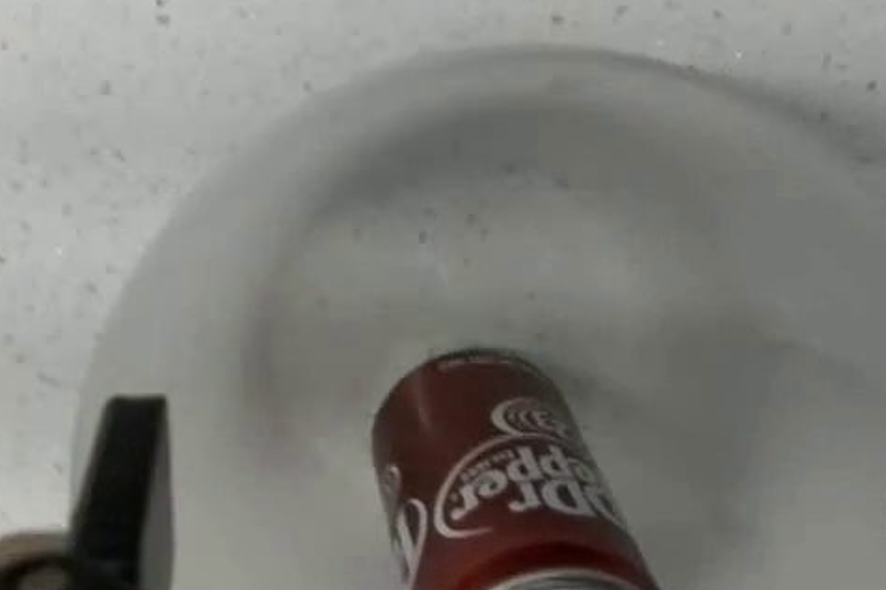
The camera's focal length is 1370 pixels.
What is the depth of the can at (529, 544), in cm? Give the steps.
Physical span ≈ 5.0 cm
Endpoints: (402, 571), (626, 524)
Span in pixels = √((626 - 402)² + (571 - 524)²) = 229 px
Depth = focal length × physical span / span in pixels = 1370 × 5.0 / 229 = 29.9 cm
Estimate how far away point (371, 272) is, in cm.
37.1
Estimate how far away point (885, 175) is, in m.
0.365
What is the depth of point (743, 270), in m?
0.374
